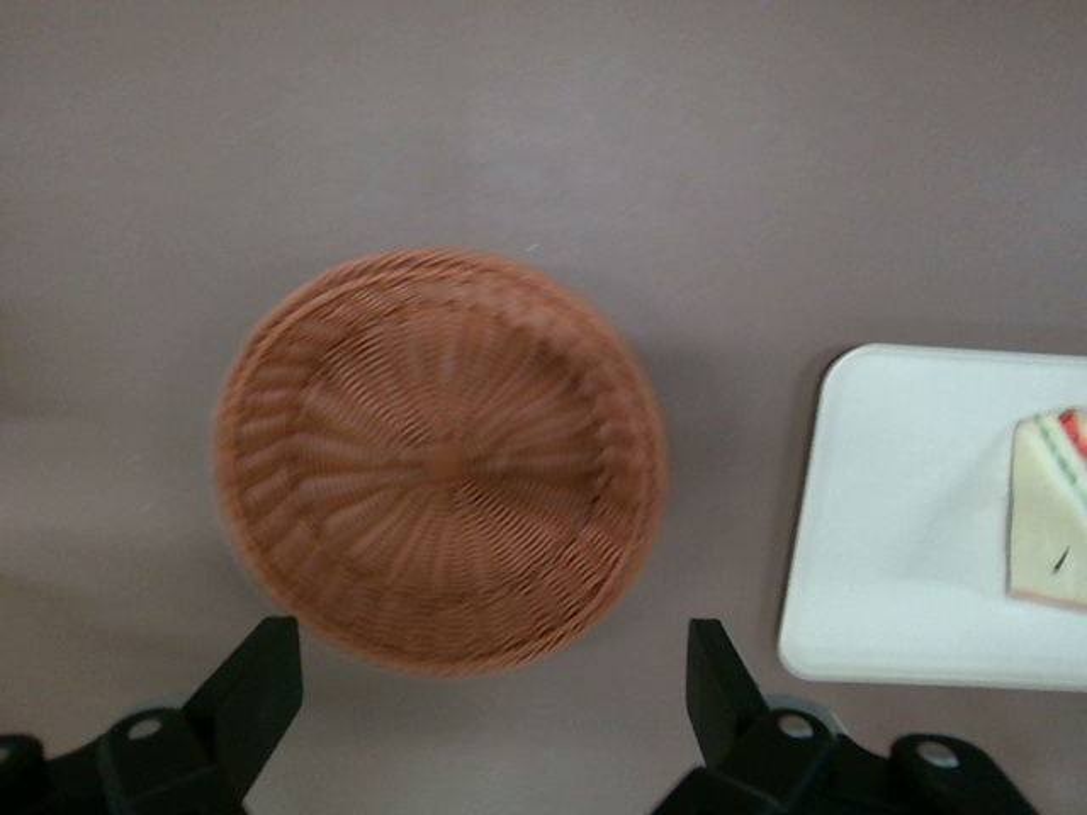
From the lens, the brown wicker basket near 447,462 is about 46.9 cm away.
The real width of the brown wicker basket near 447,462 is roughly 28.6 cm.
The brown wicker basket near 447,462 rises 6.0 cm from the table.
